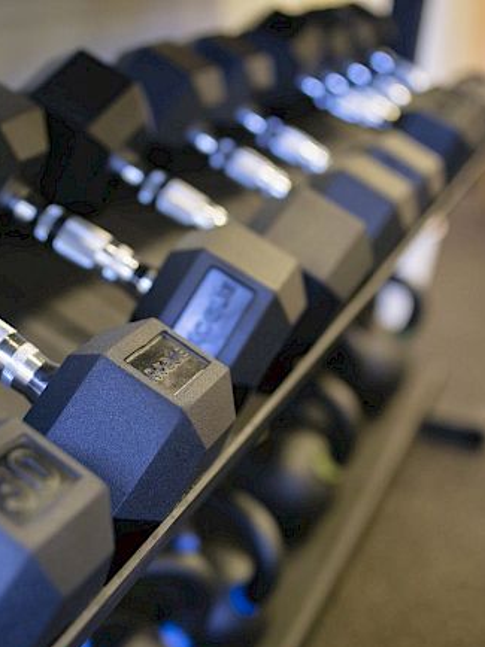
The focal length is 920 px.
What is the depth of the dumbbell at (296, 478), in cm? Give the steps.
Opposite edges: (263, 439), (325, 512)
True size ≈ 12.9 cm
Size in pixels = sqrt((325 - 263)^2 + (512 - 439)^2) = 96 px
Depth = focal length * true size / size in pixels = 920 * 12.9 / 96 = 123.6 cm
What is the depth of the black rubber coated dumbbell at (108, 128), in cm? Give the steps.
Opposite edges: (75, 51), (199, 229)
True size ≈ 20.8 cm
Size in pixels = sqrt((199 - 75)^2 + (229 - 51)^2) = 217 px
Depth = focal length * true size / size in pixels = 920 * 20.8 / 217 = 88.2 cm
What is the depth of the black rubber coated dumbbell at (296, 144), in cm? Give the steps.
Opposite edges: (198, 40), (399, 236)
True size ≈ 32.2 cm
Size in pixels = sqrt((399 - 198)^2 + (236 - 40)^2) = 281 px
Depth = focal length * true size / size in pixels = 920 * 32.2 / 281 = 105.4 cm
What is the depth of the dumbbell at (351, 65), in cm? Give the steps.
Opposite edges: (302, 77), (416, 77)
True size ≈ 19.0 cm
Size in pixels = 416 - 302 = 114 px
Depth = focal length * true size / size in pixels = 920 * 19.0 / 114 = 153.3 cm
